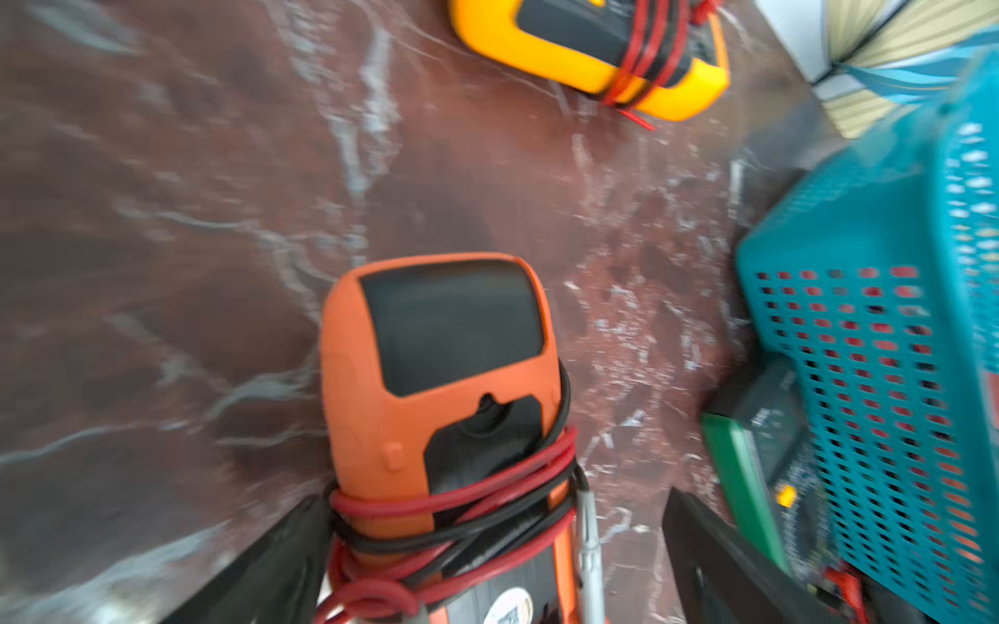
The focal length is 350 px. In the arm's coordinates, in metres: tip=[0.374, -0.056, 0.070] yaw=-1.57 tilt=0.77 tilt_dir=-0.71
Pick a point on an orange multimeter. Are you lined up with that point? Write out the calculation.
Orange multimeter: at (445, 382)
Where the gripper would land if lowered vertically: (495, 505)
Error right in the image ~ -0.014 m
Error up in the image ~ 0.032 m
Image right, in the arm's axes = (cos(yaw), sin(yaw)) = (cos(-1.57), sin(-1.57)) = (0.001, -1.000)
Image up, in the arm's axes = (-sin(yaw), cos(yaw)) = (1.000, 0.001)
Move = error right * image right + error up * image up = -0.014 * (0.001, -1.000) + 0.032 * (1.000, 0.001) = (0.032, 0.014) m
Target = tip + move = (0.374, -0.056) + (0.032, 0.014) = (0.406, -0.042) m
Length of the move = sqrt(0.032**2 + 0.014**2) = 0.035 m
Lined up (within 0.02 m)? 0.035 >= 0.02, so no
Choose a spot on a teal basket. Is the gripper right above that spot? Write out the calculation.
Teal basket: at (869, 263)
Where the gripper would land if lowered vertically: (495, 505)
Error right in the image ~ 0.208 m
Error up in the image ~ 0.080 m
Image right, in the arm's axes = (cos(yaw), sin(yaw)) = (cos(-1.57), sin(-1.57)) = (0.001, -1.000)
Image up, in the arm's axes = (-sin(yaw), cos(yaw)) = (1.000, 0.001)
Move = error right * image right + error up * image up = 0.208 * (0.001, -1.000) + 0.080 * (1.000, 0.001) = (0.080, -0.208) m
Target = tip + move = (0.374, -0.056) + (0.080, -0.208) = (0.454, -0.264) m
Length of the move = sqrt(0.080**2 + (-0.208)**2) = 0.223 m
Lined up (within 0.02 m)? 0.223 >= 0.02, so no
